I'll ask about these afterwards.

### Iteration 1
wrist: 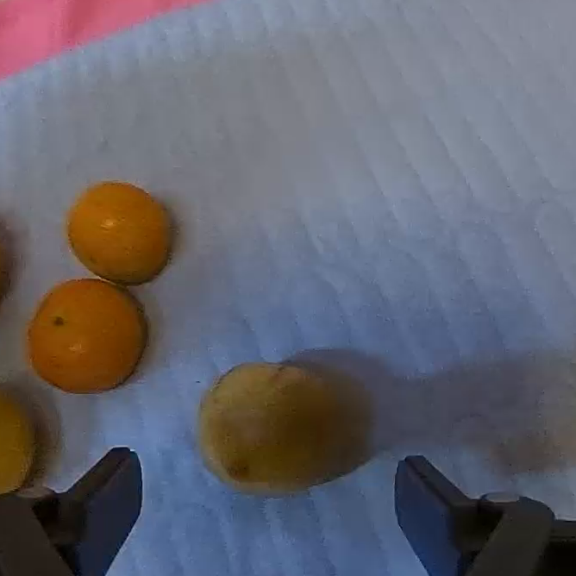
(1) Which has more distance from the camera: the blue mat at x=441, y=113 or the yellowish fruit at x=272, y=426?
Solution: the blue mat

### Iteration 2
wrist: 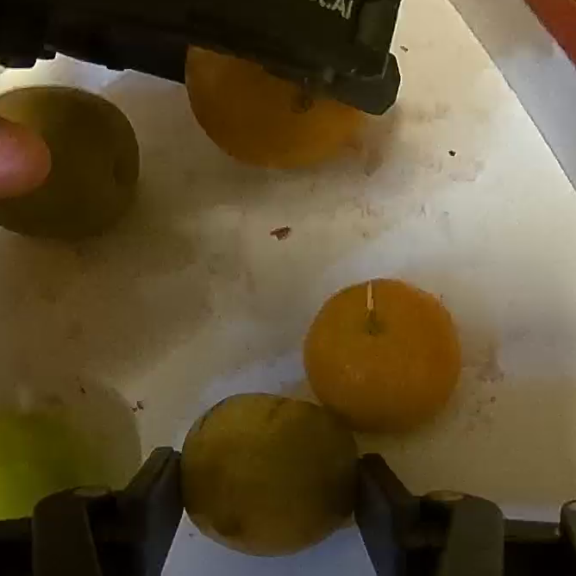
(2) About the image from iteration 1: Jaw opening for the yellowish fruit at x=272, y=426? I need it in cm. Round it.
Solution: 4 cm
